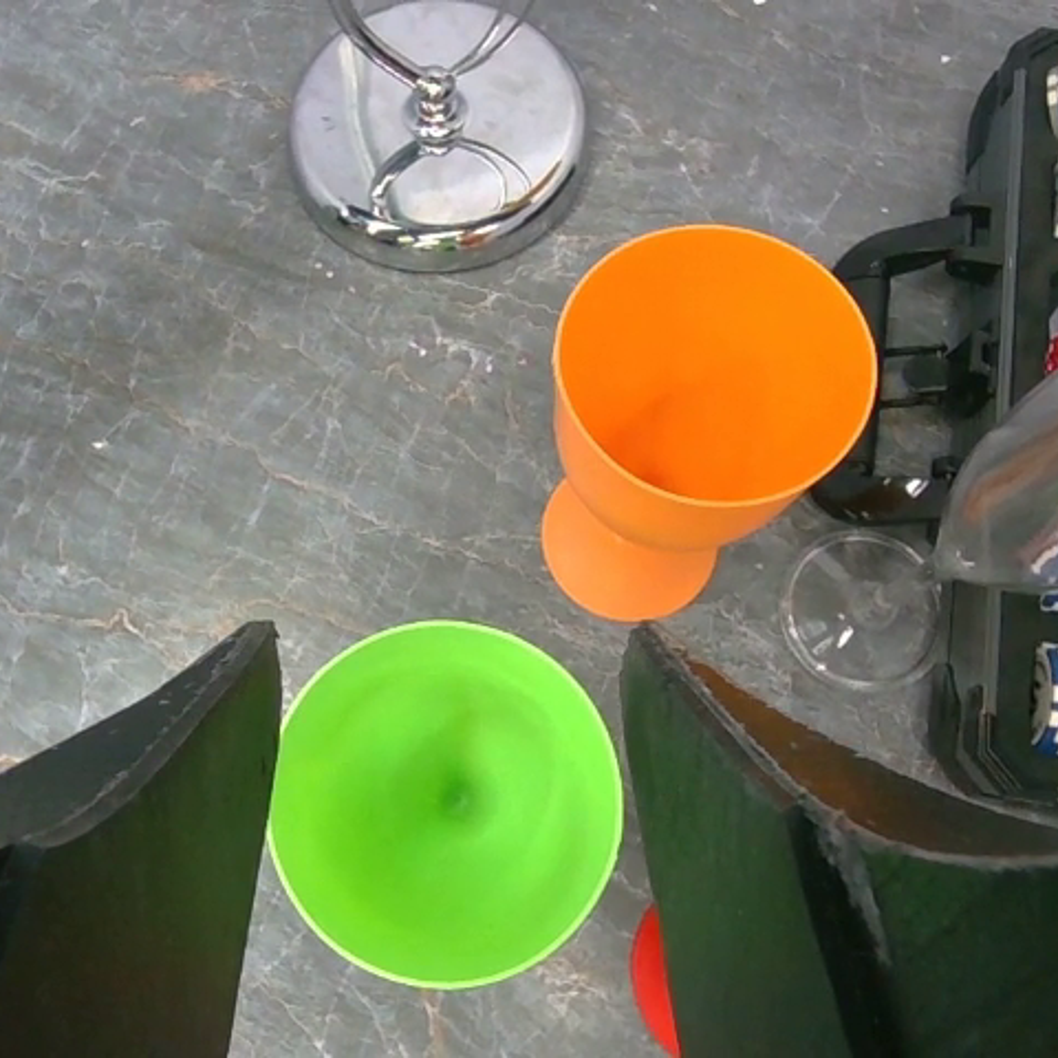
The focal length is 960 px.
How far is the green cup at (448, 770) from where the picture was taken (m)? 0.32 m.
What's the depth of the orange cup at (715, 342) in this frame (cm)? 30 cm.
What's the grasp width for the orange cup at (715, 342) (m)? 0.08 m.
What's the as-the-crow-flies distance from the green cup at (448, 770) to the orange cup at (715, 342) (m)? 0.16 m.
